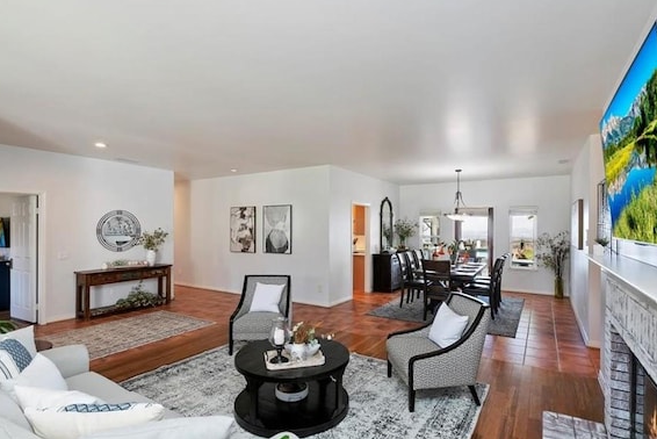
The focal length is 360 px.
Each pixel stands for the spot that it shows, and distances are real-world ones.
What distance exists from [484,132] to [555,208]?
4.69 meters

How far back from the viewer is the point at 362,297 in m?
7.46

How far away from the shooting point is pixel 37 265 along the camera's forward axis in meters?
5.56

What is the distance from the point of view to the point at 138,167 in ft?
22.2

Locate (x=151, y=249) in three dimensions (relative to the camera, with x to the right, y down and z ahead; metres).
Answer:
(-3.32, 0.55, 6.80)

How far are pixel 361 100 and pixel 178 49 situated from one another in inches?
61.9

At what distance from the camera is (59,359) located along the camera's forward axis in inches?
98.6

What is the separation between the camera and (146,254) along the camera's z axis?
270 inches

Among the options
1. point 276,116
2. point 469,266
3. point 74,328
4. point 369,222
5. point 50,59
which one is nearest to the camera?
point 50,59

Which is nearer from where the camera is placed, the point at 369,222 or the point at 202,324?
the point at 202,324

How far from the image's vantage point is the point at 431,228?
919 cm

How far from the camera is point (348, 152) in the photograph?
18.1 feet

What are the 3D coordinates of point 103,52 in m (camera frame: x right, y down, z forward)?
(-1.50, -1.11, 2.40)

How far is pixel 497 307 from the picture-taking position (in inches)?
241

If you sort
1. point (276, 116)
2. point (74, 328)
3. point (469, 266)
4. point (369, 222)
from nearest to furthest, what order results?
point (276, 116) → point (74, 328) → point (469, 266) → point (369, 222)

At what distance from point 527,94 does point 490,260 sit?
6134 millimetres

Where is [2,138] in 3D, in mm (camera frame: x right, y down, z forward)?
(-4269, -1060, 4765)

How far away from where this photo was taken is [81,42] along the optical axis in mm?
2278

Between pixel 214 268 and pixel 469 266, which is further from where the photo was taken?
pixel 214 268

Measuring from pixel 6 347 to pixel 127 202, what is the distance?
5.14 meters

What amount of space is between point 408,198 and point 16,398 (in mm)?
8765

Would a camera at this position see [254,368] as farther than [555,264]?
No

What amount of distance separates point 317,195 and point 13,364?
523 cm
